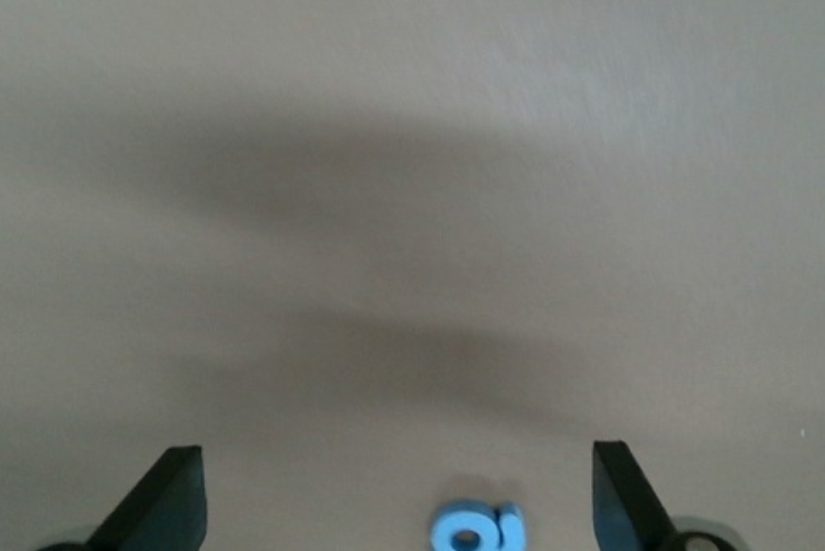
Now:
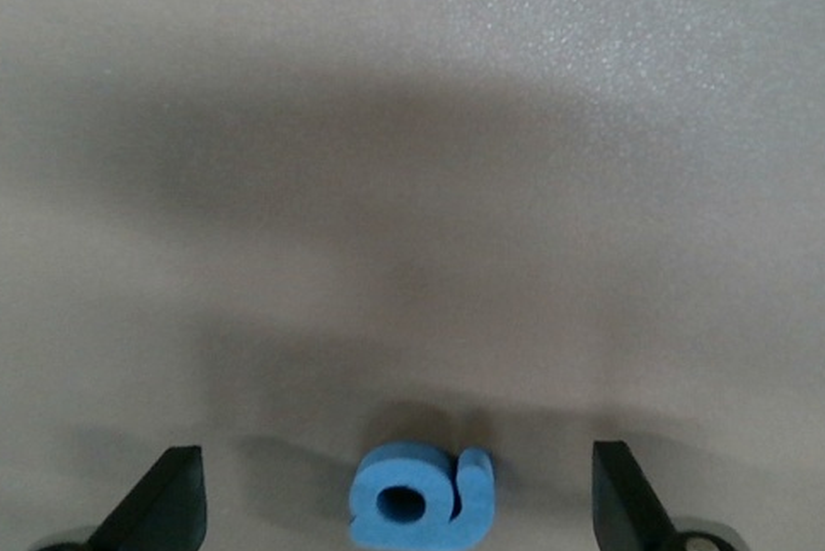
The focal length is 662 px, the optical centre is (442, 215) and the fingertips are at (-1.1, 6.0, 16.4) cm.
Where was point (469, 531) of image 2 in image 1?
out of view
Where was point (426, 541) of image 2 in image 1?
out of view
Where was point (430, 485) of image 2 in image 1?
[483, 528]
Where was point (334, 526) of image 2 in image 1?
out of view
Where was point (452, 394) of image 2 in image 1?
[493, 471]
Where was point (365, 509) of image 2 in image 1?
[443, 545]
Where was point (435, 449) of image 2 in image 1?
[485, 505]
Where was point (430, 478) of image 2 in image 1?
[483, 523]
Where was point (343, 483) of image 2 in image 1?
[425, 529]
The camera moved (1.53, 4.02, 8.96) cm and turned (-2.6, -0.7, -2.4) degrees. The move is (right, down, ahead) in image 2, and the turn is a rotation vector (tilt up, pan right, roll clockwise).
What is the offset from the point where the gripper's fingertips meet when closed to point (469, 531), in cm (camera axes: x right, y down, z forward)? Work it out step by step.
In image 1: out of view, so can't triangulate
Depth: about 14.7 cm
Right of the camera = (x - centre x) * depth / focal length = (469 - 442) * 14.7 / 662 = 0.6 cm
Down from the camera = (y - centre y) * depth / focal length = (531 - 215) * 14.7 / 662 = 7.0 cm
From the fingertips = (right, down, depth) - fingertips = (0.6, 7.0, 14.7) - (-1.1, 6.0, 16.4) = (1.7, 1.0, -1.7) cm
Between the fingers? yes
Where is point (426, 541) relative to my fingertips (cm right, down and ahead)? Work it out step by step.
In image 1: out of view, so can't triangulate
Depth: about 14.8 cm
Right of the camera = (x - centre x) * depth / focal length = (426 - 442) * 14.8 / 662 = -0.4 cm
Down from the camera = (y - centre y) * depth / focal length = (541 - 215) * 14.8 / 662 = 7.3 cm
From the fingertips = (right, down, depth) - fingertips = (-0.4, 7.3, 14.8) - (-1.1, 6.0, 16.4) = (0.7, 1.3, -1.6) cm
Between the fingers? maybe
